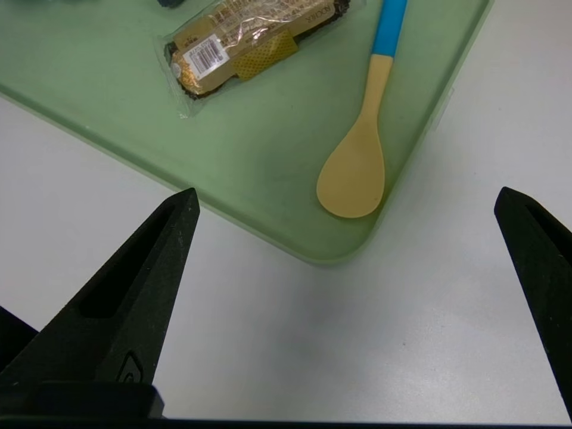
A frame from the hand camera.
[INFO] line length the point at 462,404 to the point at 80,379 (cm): 23.3
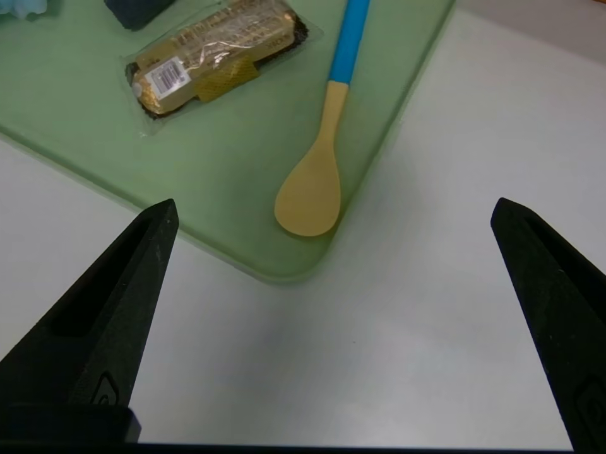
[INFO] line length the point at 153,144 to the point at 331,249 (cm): 14.5
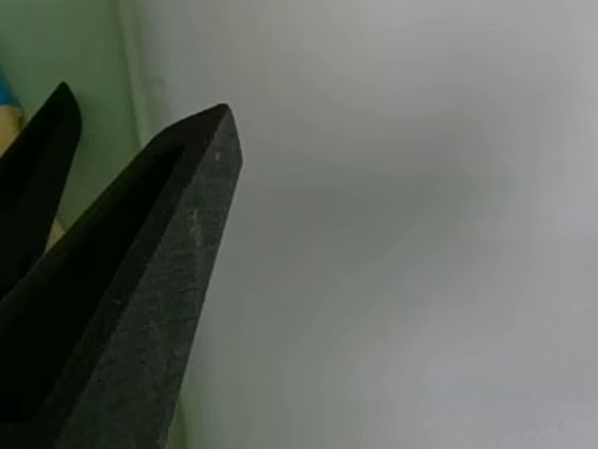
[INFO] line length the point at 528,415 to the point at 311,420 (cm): 6.6
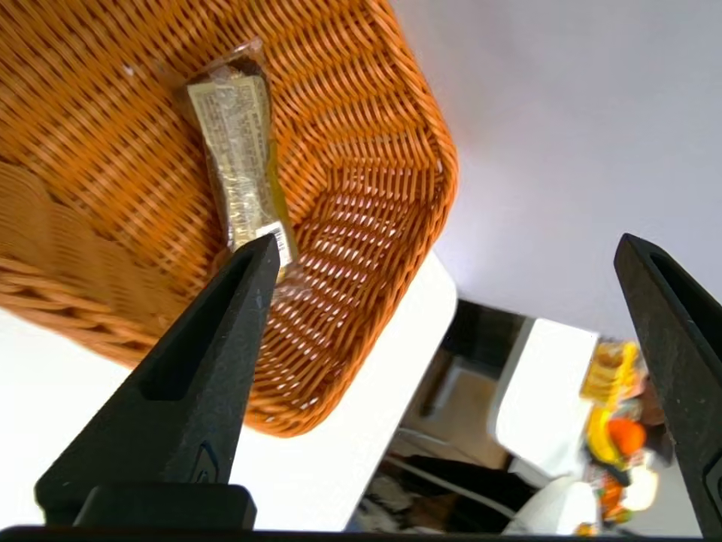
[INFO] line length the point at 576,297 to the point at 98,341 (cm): 35.2
